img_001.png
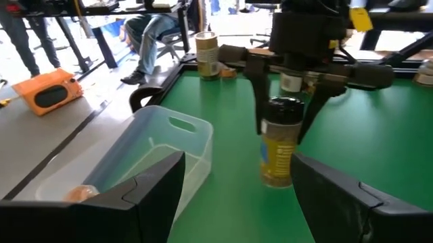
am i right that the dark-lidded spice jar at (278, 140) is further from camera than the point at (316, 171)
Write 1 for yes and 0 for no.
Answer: 1
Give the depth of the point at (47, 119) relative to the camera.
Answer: About 194.0 cm.
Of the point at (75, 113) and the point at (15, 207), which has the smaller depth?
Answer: The point at (15, 207).
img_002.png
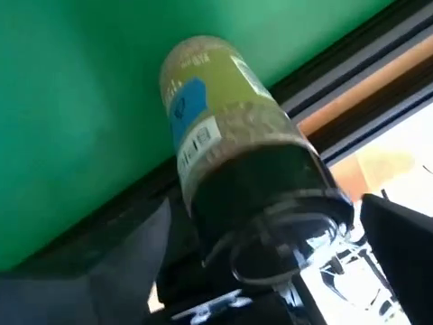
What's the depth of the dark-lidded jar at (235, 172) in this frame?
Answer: About 7.8 cm.
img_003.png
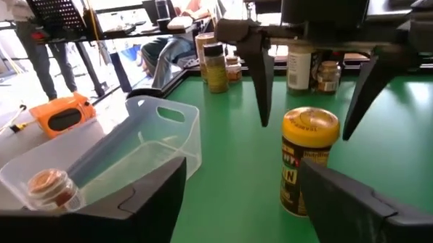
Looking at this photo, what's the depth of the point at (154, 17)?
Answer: About 199.7 cm.
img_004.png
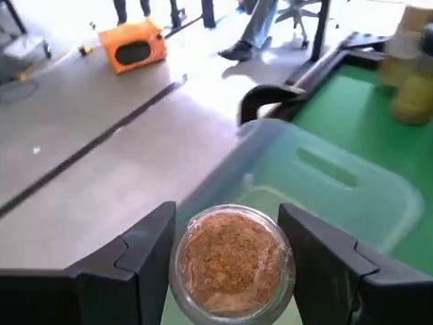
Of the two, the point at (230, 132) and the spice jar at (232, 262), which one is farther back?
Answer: The point at (230, 132).
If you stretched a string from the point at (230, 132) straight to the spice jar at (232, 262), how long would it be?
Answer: About 155.0 cm.
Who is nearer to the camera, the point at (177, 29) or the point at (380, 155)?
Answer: The point at (380, 155).
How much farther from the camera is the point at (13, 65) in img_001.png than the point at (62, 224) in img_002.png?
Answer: 263.2 cm.
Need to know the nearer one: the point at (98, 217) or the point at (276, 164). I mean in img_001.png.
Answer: The point at (98, 217).
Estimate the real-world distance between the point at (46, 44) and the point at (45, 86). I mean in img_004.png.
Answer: About 56.3 cm.
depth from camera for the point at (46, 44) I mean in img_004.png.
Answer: About 245.8 cm.
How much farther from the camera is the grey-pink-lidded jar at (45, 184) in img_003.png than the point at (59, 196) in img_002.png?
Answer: 7.3 cm.
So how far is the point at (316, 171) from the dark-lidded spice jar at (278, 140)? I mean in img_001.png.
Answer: About 16.6 cm.
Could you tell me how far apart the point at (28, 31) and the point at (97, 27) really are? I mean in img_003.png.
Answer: About 75.3 cm.
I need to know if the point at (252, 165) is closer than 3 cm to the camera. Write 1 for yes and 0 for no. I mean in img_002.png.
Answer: 0
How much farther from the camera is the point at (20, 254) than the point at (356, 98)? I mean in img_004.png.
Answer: About 79.6 cm.
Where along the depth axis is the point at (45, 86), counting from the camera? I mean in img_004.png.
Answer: About 215.7 cm.
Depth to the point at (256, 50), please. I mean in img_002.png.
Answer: About 14.8 cm.
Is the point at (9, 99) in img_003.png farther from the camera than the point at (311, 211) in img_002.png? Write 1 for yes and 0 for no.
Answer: 1
